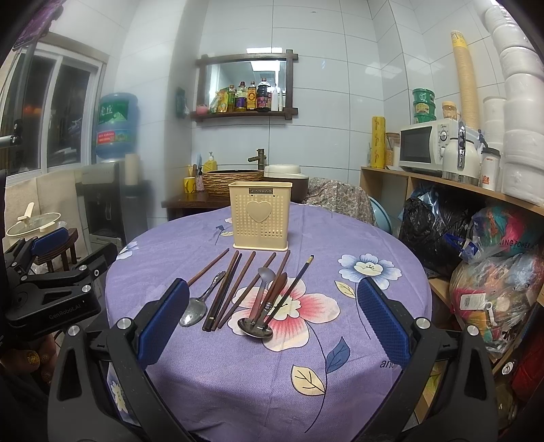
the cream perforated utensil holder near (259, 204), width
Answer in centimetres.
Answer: 12.7
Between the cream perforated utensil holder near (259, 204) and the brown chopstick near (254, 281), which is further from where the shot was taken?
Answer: cream perforated utensil holder
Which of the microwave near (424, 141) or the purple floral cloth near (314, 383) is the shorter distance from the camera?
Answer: purple floral cloth
